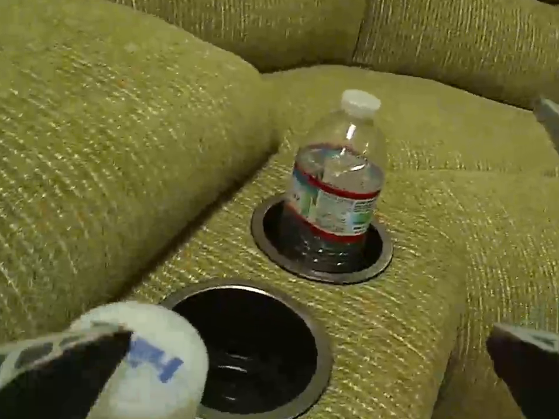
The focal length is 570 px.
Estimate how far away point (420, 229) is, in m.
0.464
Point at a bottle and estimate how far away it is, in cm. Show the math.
Location: (343, 155)
Edge pixels: (315, 268), (359, 90)
Size in the image = sqrt((359 - 315)^2 + (268 - 90)^2) = 183 px
Real size: about 13.0 cm
Distance from the camera = focal length * real size / size in the image = 570 * 13.0 / 183 = 40.5 cm
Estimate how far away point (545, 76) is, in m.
1.026
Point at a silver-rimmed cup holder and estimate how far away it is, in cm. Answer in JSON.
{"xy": [265, 341], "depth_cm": 36.1}
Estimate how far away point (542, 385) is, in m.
0.095
